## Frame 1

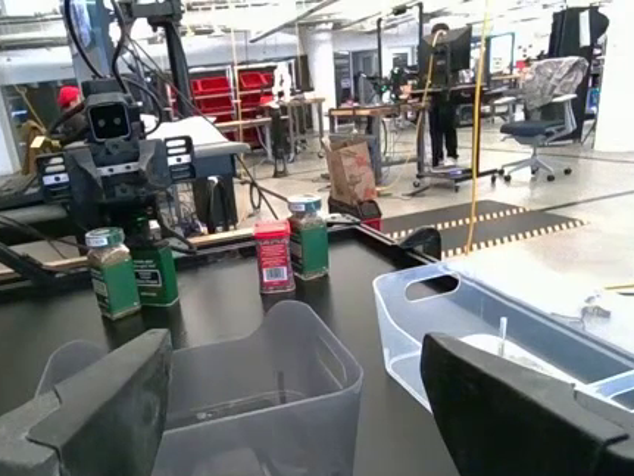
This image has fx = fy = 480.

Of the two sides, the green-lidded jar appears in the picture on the left.
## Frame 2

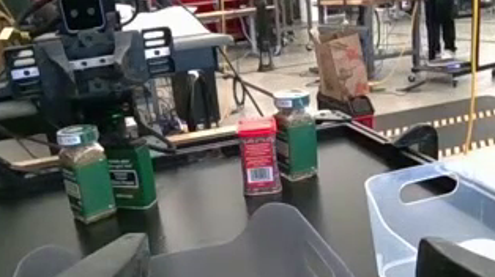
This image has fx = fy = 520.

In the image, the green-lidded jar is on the left.
